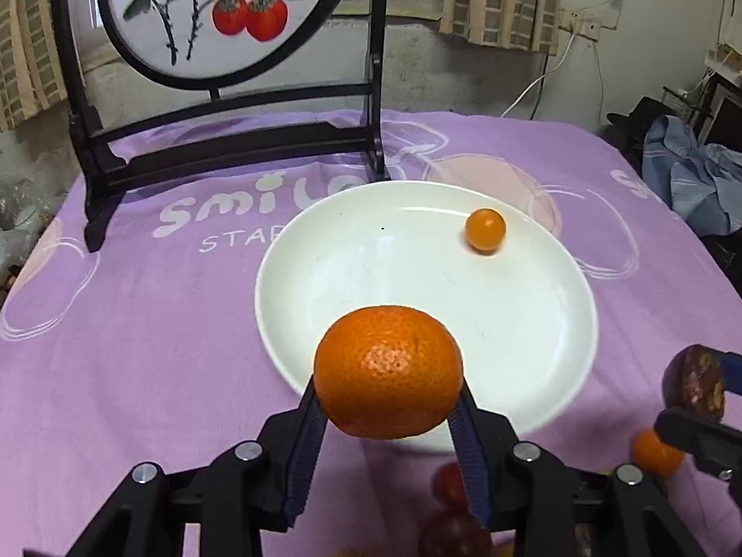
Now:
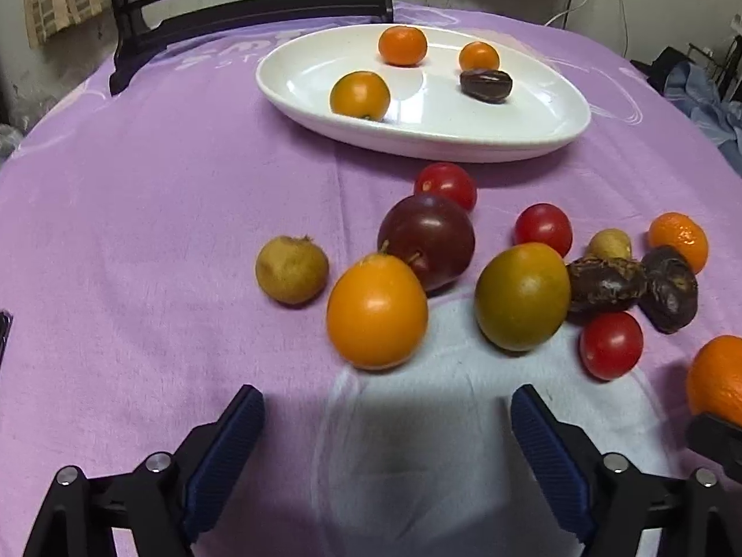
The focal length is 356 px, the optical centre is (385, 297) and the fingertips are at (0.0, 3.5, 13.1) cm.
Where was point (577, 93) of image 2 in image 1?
[585, 288]
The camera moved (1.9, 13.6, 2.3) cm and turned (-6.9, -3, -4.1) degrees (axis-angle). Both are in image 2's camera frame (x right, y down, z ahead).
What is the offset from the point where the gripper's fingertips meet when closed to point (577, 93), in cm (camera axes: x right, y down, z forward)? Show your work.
Same point in image 1: (585, 288)
Lens distortion: too large to triangulate
Depth by eye ≈ 22.3 cm
Right of the camera ≈ 15.5 cm
Down from the camera ≈ -16.5 cm
Offset = (right, down, depth) - fingertips = (15.5, -16.5, 22.3) - (0.0, 3.5, 13.1) = (15.5, -20.0, 9.2) cm
Between the fingers? no
